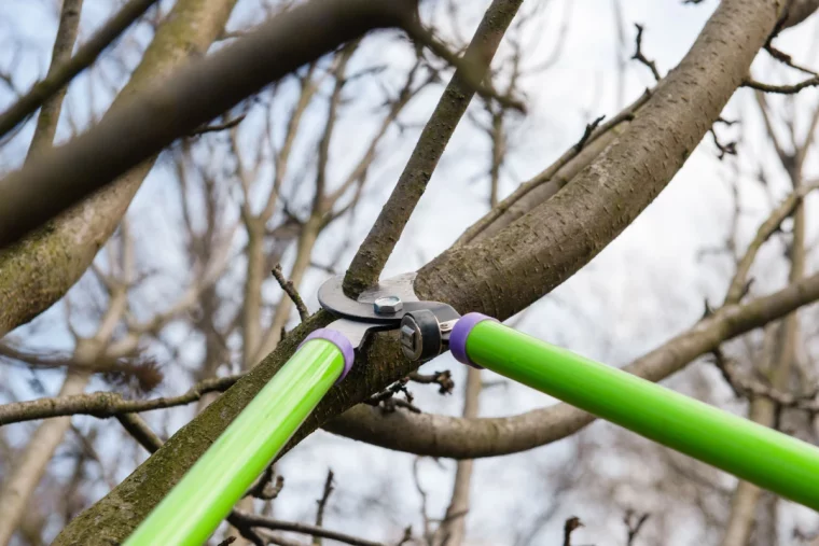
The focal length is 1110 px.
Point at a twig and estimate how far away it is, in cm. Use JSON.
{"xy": [464, 69], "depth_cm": 49.8}
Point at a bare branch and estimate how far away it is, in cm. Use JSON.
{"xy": [291, 292], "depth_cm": 83.7}
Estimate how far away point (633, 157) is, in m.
0.859
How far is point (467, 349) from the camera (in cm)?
69.9
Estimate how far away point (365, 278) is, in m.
0.759
